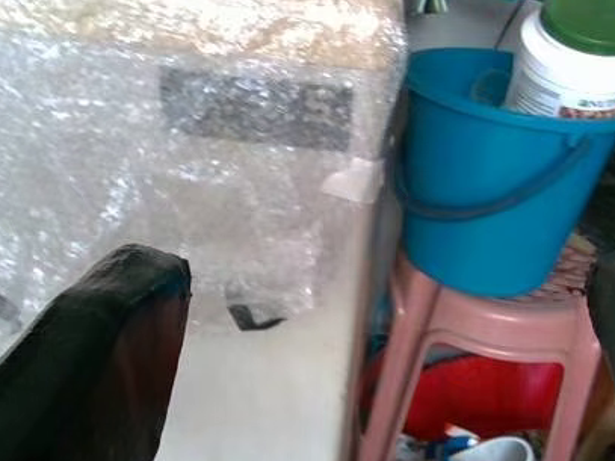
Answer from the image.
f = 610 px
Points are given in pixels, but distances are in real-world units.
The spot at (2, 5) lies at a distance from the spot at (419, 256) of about 0.515 m.
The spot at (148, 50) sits 0.441 m from the camera.
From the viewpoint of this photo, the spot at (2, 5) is 0.450 m away.
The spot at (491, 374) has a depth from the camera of 0.923 m.
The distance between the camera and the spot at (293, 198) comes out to 0.470 m.
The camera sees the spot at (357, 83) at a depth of 0.432 m.
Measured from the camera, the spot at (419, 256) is 0.767 m away.
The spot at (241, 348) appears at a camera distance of 0.565 m.
